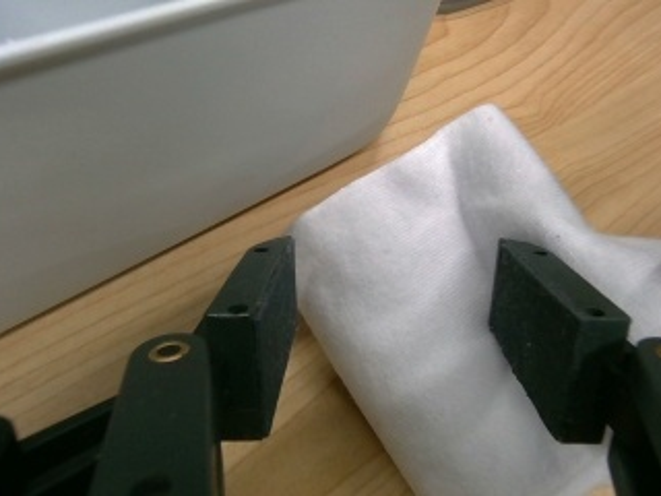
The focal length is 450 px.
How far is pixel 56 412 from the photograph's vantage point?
0.513 ft

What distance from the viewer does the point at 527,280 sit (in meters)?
0.087

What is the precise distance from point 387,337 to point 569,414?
0.065m

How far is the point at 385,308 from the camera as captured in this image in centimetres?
13.5

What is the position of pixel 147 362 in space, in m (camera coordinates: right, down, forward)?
(-0.027, 0.017, 0.067)

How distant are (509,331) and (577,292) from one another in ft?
0.066

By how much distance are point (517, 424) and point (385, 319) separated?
4.9 cm

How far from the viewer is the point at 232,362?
76mm

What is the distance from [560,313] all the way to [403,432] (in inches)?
3.15

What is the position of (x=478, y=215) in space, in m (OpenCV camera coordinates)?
(0.051, -0.011, 0.152)

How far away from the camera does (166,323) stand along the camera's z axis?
0.177m

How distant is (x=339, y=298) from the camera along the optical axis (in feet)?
0.467

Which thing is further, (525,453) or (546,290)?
(525,453)

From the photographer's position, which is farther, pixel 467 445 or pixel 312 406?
pixel 312 406

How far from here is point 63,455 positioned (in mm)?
65

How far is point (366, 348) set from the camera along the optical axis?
0.138 metres

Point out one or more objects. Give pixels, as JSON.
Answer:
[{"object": "cloth", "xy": [412, 230]}]

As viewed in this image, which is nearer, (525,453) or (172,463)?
(172,463)
